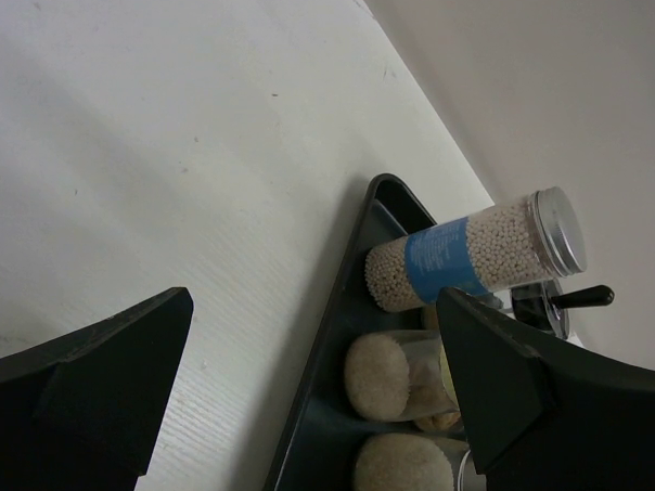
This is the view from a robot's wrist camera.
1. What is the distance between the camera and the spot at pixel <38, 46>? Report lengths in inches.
8.1 inches
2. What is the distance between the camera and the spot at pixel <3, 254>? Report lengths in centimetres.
17.3 centimetres
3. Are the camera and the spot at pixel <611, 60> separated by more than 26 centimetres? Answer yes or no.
yes
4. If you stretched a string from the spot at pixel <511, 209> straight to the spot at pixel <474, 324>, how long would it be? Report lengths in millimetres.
188 millimetres
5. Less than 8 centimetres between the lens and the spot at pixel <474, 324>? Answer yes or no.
no
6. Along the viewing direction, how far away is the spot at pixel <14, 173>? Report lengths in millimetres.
184 millimetres
